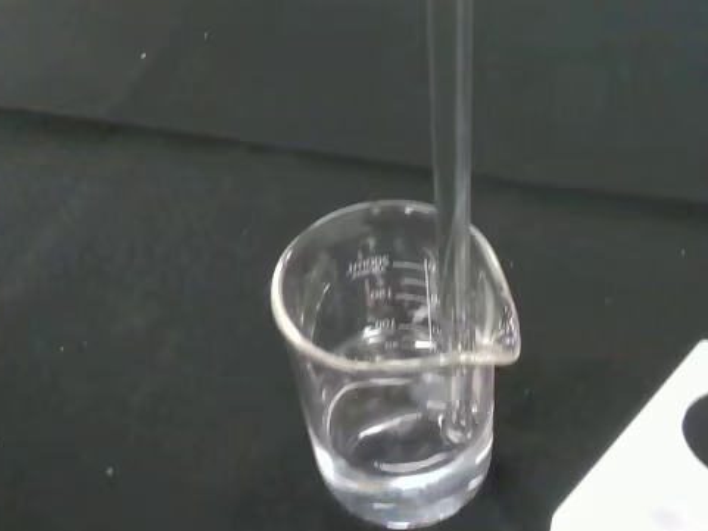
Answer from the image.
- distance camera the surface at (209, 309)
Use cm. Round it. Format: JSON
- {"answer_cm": 39}
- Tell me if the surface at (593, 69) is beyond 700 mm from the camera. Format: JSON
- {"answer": false}
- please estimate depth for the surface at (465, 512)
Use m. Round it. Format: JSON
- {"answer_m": 0.32}
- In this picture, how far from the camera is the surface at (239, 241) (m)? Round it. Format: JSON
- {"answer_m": 0.42}
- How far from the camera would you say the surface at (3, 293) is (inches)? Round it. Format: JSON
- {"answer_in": 16}
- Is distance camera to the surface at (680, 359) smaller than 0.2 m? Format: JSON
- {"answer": false}
